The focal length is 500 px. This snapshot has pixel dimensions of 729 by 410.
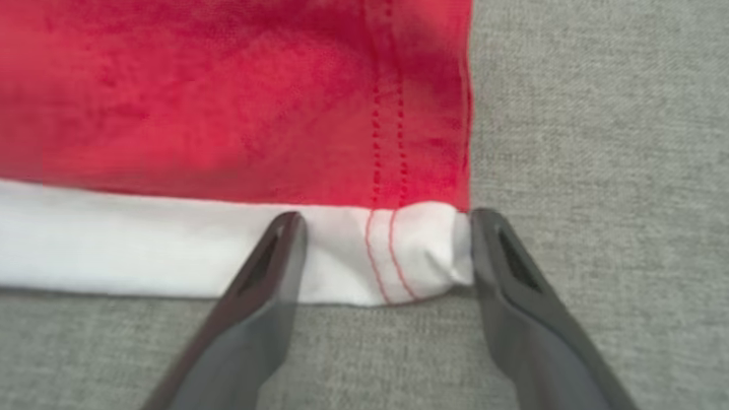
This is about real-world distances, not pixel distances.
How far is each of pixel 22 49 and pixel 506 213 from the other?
4.15 inches

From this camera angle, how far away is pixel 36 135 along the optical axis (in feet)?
0.335

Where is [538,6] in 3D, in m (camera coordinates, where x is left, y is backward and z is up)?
(-0.047, -0.131, 0.053)

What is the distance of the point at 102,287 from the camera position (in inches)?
3.95

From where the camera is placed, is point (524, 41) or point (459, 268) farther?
point (524, 41)

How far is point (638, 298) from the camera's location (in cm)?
9.4

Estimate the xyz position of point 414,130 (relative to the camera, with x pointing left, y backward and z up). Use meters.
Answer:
(-0.011, -0.106, 0.016)

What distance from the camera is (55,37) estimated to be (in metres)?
0.102

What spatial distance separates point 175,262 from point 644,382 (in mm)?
90

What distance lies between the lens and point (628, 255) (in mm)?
98

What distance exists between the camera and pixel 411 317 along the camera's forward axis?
0.095 m

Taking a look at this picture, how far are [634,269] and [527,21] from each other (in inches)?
2.73

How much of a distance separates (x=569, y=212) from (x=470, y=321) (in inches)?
1.23

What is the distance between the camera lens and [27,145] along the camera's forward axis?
10.3 centimetres

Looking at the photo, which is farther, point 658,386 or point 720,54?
point 720,54

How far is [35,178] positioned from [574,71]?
125 millimetres

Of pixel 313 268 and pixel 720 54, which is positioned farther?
pixel 720 54

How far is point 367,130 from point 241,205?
31 mm

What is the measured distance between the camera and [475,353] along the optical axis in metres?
0.092

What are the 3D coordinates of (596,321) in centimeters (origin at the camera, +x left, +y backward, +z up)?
(-4.3, -9.3, -2.2)

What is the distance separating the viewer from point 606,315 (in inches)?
3.68
